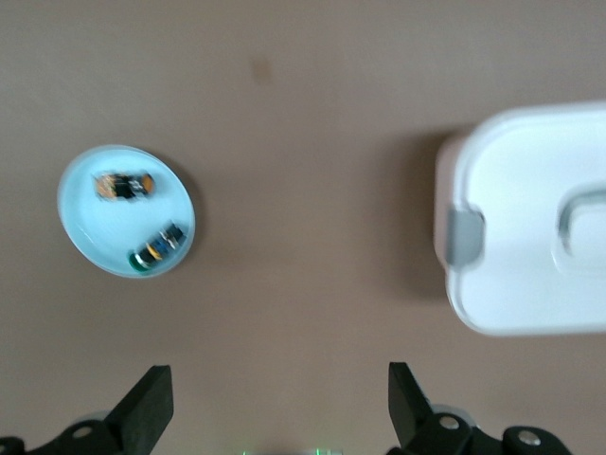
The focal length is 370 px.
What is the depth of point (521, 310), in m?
0.40
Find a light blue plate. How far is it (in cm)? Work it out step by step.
Location: (106, 229)
Edges: (75, 160), (178, 263)
Span in pixels = √((178 − 75)² + (263 − 160)²) = 146 px
True span ≈ 19.6 cm
Distance from the camera = focal length × true span / span in pixels = 370 × 19.6 / 146 = 49.7 cm
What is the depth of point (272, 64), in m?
0.47
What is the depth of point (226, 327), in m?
0.58
